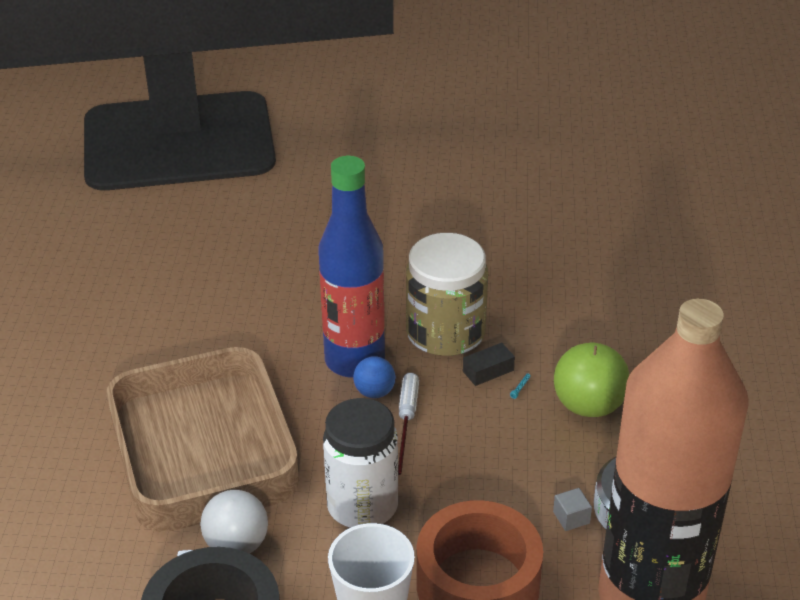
Question: Depth check: which is nearer the camera, the monitor seen at (166, 45) or the jar seen at (361, 462)?
Answer: The jar

Question: Depth check: which is nearer the camera, the tray seen at (200, 436) or the bottle seen at (674, 464)?
Answer: The bottle

Question: Depth check: which is nearer the camera, the spot at (149, 501) or the spot at (430, 199)?
Answer: The spot at (149, 501)

